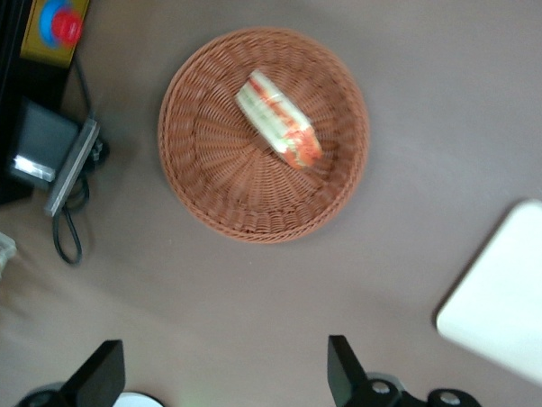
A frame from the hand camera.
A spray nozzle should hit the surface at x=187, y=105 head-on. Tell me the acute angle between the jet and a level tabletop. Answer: 34°.
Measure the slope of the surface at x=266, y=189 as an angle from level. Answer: 1°.
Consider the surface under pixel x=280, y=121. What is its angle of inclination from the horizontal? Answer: 45°.
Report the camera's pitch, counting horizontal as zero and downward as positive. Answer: 76°.
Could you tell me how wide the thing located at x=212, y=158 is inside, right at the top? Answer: 27 cm.
